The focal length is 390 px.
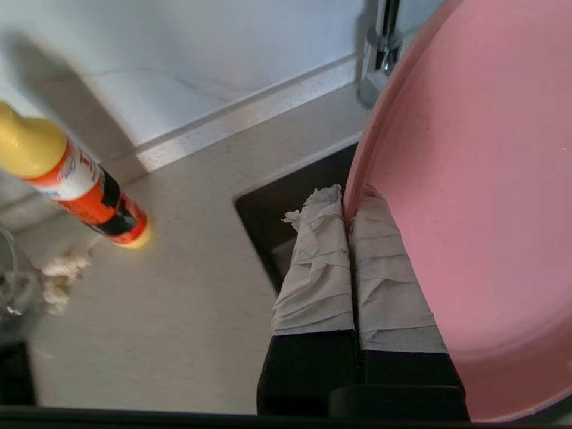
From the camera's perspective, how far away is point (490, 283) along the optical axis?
0.183m

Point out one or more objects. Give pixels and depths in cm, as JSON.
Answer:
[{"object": "plate", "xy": [516, 179], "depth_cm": 16.5}]

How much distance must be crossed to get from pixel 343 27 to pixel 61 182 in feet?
1.243

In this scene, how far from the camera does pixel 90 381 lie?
43.6 centimetres

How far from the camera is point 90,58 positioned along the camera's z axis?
383 mm

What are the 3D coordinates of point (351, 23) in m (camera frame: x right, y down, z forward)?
(0.085, -0.248, 0.498)

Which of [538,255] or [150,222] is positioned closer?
[538,255]

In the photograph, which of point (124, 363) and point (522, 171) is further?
point (124, 363)

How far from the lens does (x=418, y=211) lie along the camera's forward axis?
156mm

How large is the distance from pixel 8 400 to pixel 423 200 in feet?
1.654

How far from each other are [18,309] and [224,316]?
0.770ft

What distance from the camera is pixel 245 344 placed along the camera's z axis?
1.438ft

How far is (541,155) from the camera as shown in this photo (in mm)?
163

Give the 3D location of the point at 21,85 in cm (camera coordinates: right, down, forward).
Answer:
(-25.0, -12.2, 37.5)

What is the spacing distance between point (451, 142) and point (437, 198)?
2.4 centimetres

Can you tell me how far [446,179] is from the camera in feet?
0.508

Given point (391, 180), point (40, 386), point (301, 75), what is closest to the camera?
point (391, 180)

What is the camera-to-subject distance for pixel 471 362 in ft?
0.598
